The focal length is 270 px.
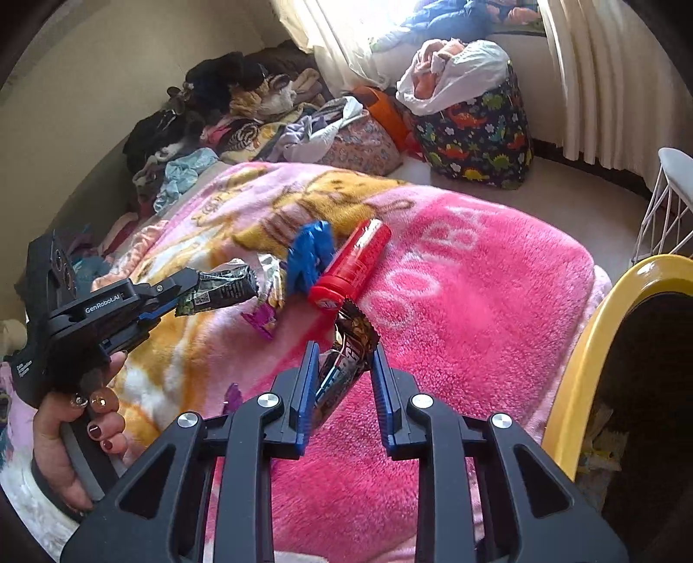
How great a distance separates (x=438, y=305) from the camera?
0.579 ft

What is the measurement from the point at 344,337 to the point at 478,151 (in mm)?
1016

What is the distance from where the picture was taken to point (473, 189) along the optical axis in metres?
0.979

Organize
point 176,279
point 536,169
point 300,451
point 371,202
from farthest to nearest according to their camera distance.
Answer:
point 536,169, point 371,202, point 176,279, point 300,451

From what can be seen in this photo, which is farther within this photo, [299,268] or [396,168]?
[396,168]

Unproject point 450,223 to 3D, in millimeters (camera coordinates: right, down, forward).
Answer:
(92, -54, 215)

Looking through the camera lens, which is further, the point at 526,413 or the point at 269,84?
the point at 269,84

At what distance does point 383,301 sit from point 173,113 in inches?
71.36

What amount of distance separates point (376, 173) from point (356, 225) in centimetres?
114.2

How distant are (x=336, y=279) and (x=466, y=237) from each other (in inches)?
4.42

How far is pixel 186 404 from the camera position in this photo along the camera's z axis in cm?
19.3

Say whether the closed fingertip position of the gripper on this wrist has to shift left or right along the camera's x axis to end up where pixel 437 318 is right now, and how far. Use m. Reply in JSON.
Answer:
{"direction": "right", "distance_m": 0.061}

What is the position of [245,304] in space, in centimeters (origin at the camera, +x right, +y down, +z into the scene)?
(-9.6, 1.9, 24.5)

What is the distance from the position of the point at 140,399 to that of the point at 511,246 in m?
0.416

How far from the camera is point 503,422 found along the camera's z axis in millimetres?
61

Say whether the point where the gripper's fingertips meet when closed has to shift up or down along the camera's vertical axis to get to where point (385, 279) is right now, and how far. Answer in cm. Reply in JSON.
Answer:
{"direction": "up", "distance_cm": 4.1}

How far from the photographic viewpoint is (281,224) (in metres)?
0.294

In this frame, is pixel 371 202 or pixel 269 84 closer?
pixel 371 202

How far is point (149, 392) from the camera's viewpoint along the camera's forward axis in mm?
228

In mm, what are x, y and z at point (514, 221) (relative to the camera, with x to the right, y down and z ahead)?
(149, -55, 194)

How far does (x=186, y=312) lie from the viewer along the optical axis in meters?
0.189

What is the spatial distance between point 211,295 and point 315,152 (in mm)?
1109

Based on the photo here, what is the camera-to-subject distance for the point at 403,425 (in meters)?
0.070

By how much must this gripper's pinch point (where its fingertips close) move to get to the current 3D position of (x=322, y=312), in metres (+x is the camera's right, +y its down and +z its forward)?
(-0.019, -0.015, 0.080)

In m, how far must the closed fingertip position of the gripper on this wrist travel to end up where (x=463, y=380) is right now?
0.072

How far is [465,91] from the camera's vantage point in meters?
0.644

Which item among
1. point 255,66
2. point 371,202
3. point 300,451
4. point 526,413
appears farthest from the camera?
point 255,66
